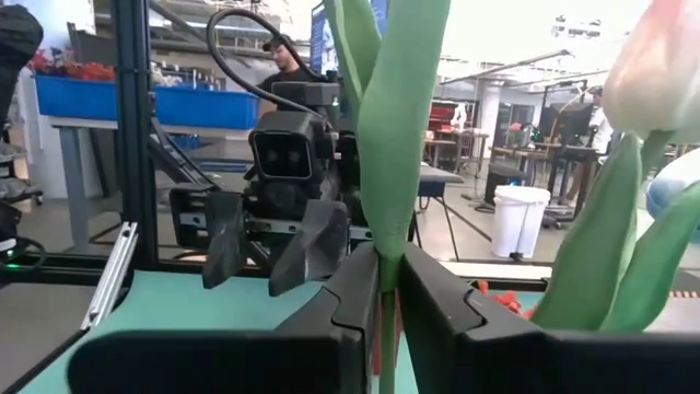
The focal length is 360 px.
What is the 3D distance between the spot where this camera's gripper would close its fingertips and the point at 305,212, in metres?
0.151

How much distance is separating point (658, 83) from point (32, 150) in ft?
15.496

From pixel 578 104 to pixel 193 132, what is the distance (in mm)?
4076

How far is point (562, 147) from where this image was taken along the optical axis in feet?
13.630

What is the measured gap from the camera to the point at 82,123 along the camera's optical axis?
1.909m

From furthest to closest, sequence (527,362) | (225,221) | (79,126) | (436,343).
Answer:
(79,126)
(225,221)
(436,343)
(527,362)

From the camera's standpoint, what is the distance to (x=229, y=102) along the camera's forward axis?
1998 millimetres

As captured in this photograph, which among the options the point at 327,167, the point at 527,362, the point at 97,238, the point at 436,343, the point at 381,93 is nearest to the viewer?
the point at 527,362

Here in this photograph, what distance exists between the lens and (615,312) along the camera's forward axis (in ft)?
0.341

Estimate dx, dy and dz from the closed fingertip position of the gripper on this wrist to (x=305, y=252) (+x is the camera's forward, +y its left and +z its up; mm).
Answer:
(116, 42, -15)

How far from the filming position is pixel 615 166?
0.095 metres

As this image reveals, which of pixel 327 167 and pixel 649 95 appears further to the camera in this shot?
pixel 327 167

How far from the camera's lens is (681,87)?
85 millimetres

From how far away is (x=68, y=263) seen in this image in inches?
22.92

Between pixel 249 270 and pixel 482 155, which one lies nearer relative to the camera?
pixel 249 270

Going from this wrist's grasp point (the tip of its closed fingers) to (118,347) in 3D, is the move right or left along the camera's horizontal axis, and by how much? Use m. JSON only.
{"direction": "left", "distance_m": 0.034}

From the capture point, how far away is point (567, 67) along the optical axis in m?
4.307

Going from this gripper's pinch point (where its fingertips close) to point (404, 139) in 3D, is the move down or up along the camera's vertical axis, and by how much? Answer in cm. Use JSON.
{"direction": "up", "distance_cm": 3.4}

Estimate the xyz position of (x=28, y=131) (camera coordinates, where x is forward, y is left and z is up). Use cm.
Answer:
(342.7, 319.0, 65.4)

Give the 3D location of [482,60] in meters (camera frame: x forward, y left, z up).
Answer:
(4.536, -1.652, 1.777)

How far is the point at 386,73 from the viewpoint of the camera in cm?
9.2

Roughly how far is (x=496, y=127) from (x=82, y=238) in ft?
14.956

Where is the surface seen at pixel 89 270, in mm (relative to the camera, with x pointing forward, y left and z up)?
(563, 427, -116)

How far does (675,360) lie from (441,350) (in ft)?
0.133

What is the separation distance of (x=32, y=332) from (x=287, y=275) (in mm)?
443

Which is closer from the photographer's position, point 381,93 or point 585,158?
point 381,93
